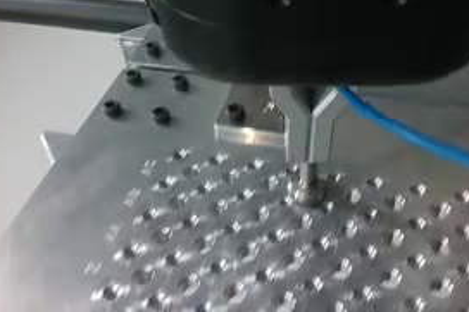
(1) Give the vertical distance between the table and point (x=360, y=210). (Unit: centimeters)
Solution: approx. 0.0 centimeters
